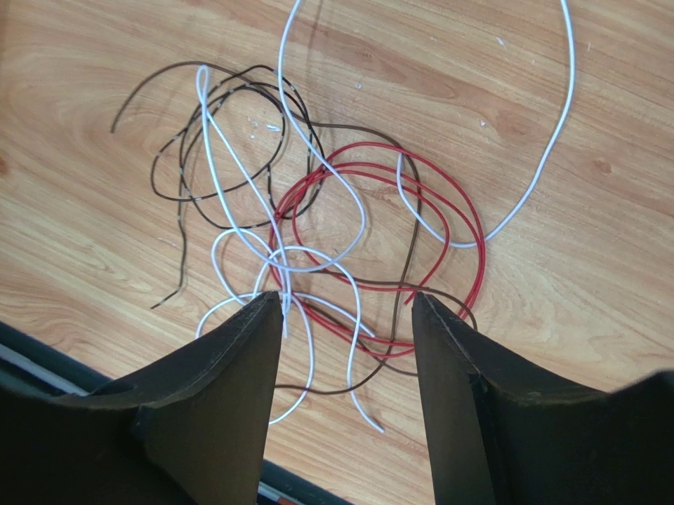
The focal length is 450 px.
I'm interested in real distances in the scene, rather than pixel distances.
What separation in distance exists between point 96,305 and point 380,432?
0.698 feet

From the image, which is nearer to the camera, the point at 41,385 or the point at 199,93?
the point at 199,93

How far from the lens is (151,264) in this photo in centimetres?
30.0

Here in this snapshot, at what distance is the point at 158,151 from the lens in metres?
0.279

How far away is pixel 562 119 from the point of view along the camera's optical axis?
0.722 feet

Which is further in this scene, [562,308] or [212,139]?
[212,139]

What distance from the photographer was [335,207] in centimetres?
26.2

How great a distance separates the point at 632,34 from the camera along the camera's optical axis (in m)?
0.209

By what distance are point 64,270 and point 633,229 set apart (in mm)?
354

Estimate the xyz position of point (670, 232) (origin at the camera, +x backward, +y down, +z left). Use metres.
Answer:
(-0.225, -0.010, -0.170)

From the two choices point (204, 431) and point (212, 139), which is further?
point (212, 139)

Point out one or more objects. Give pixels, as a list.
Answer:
- cables (324,174)

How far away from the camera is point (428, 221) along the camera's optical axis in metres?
0.252

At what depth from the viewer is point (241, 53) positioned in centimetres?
25.4

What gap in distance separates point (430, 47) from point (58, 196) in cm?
25.5

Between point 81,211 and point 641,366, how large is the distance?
35.3cm

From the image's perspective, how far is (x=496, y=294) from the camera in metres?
0.252

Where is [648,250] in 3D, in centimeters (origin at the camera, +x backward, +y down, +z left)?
(-22.9, -0.1, -16.2)
